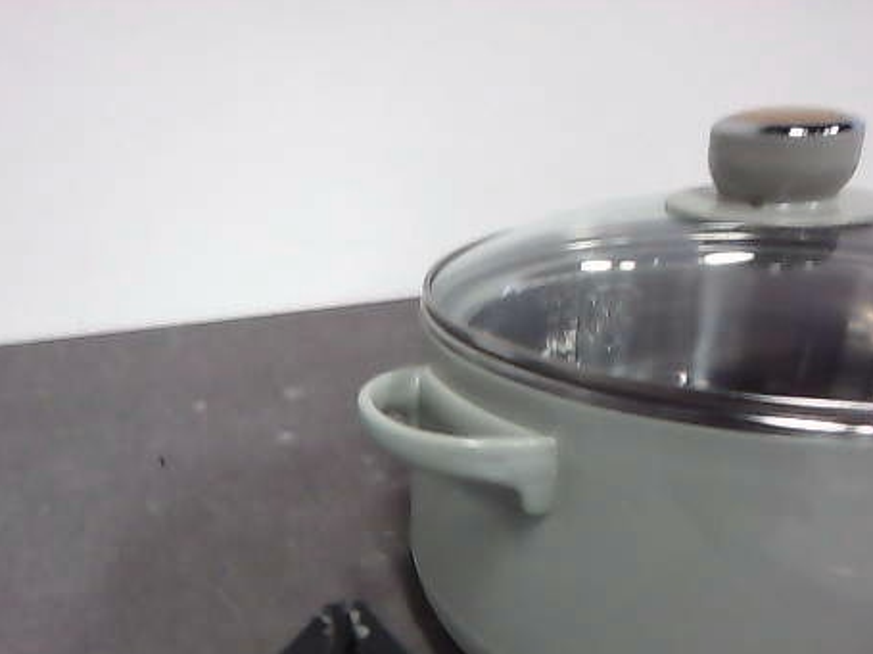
| estimated width of the knob at 779,152 | 3.0 centimetres |
| depth of the knob at 779,152 | 27.1 centimetres |
